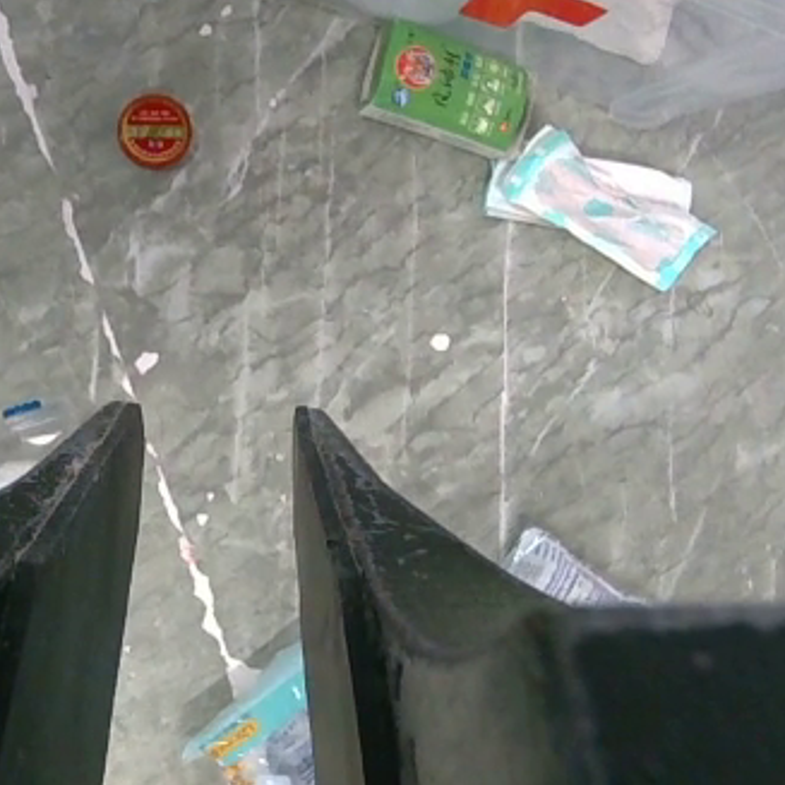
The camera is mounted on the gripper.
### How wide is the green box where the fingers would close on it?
Best guess: 36 mm.

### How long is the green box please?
About 61 mm.

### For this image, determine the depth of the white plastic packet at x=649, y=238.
The camera is 370 mm from the white plastic packet at x=649, y=238.

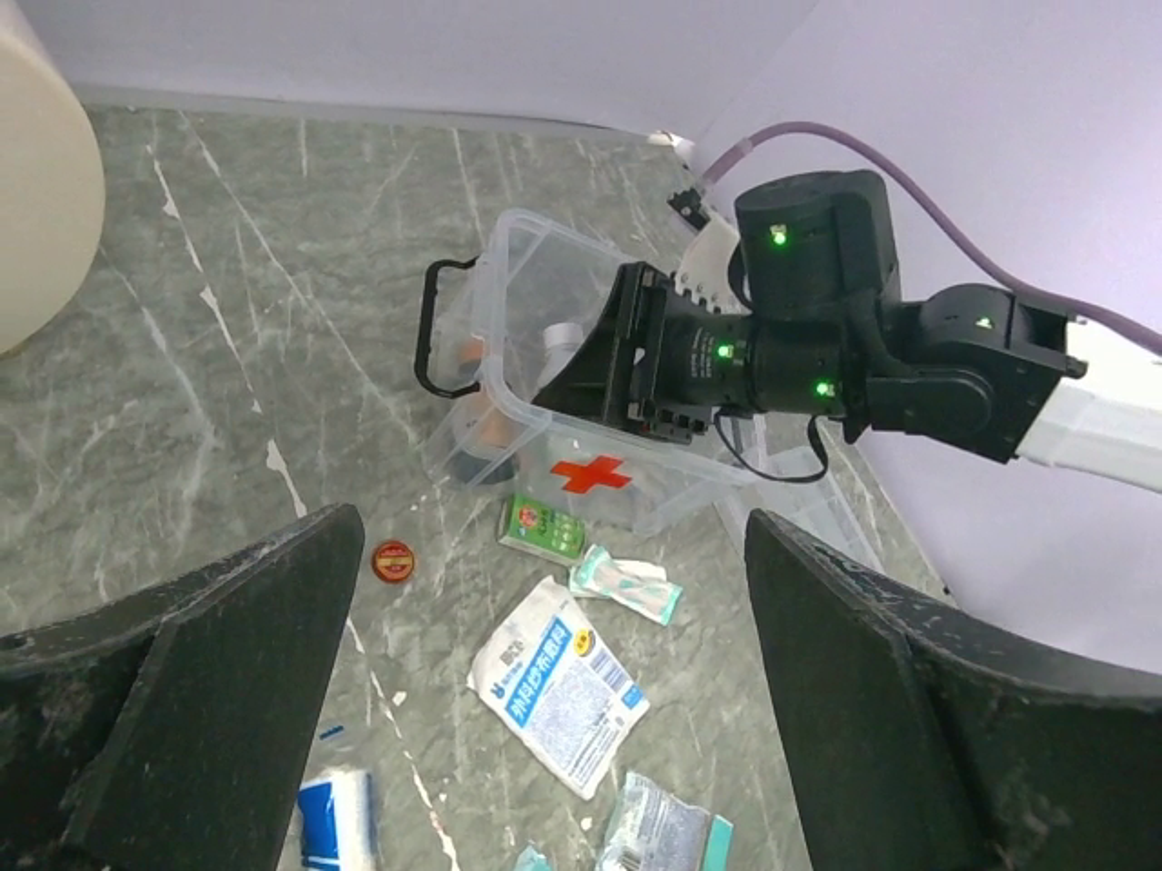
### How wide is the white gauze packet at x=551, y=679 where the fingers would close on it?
Best guess: 110 mm.

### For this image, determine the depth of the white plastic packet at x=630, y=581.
The camera is 521 mm from the white plastic packet at x=630, y=581.

